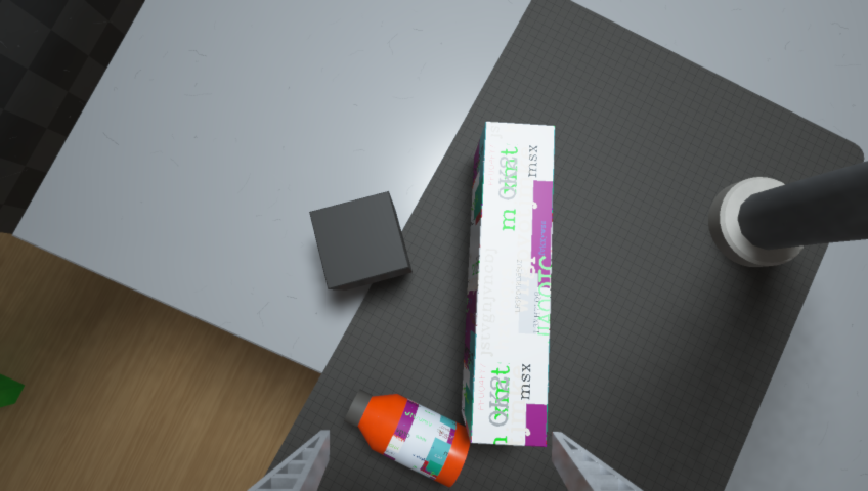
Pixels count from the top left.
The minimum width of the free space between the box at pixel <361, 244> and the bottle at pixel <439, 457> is 9.2 cm.
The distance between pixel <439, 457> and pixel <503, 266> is 17.0 cm.
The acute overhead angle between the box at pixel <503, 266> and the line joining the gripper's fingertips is 88 degrees.
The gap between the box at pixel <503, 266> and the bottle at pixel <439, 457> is 0.6 cm.
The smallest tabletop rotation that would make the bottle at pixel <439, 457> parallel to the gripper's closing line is 24 degrees.
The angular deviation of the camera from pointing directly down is 7 degrees.
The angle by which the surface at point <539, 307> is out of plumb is 90 degrees.
